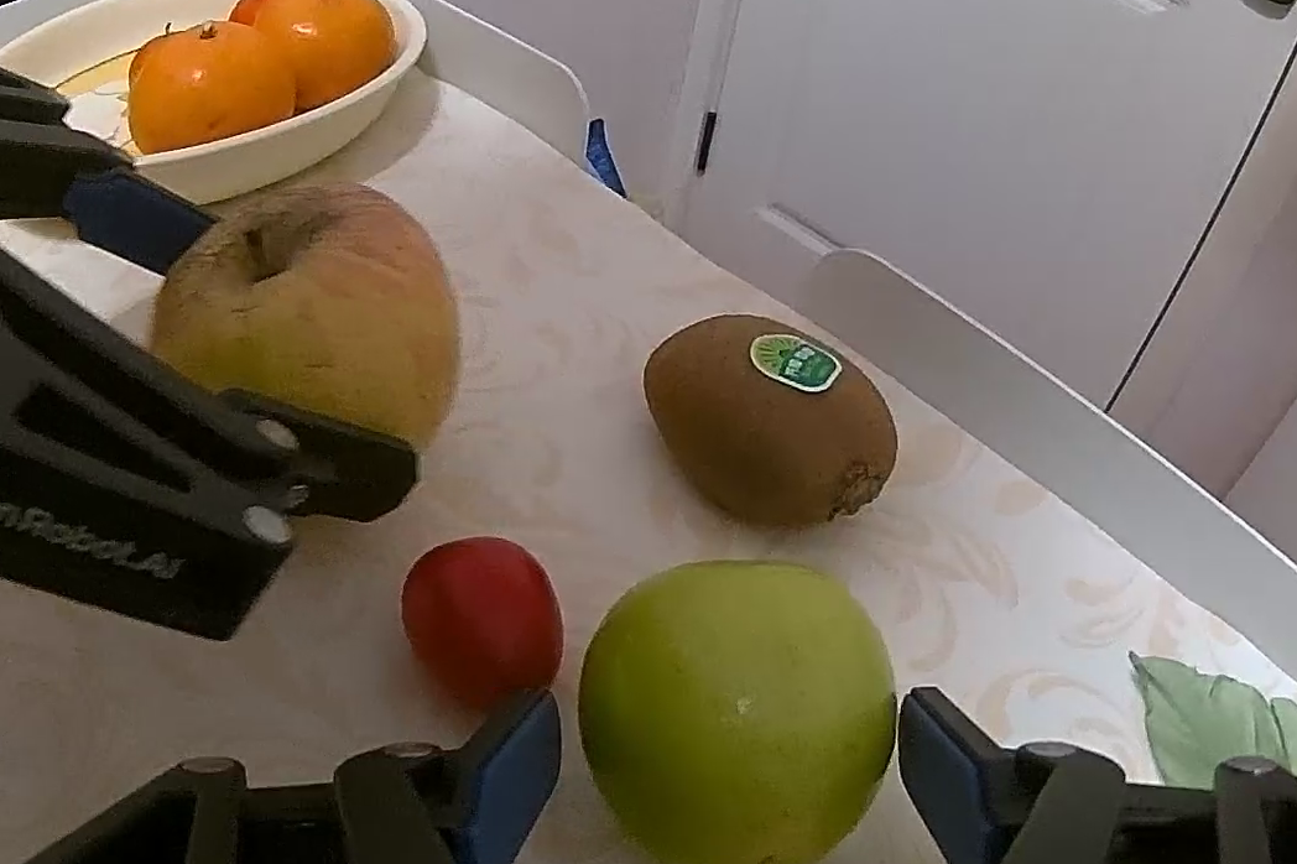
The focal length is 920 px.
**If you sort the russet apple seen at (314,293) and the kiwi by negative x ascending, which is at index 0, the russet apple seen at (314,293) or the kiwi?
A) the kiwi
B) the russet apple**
A

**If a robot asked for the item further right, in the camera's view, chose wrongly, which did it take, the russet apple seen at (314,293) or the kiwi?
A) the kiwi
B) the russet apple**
B

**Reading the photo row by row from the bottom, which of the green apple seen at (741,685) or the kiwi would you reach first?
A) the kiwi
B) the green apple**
B

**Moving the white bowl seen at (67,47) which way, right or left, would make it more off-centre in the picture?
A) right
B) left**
B

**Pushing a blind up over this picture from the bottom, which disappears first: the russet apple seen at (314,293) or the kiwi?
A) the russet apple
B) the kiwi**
B

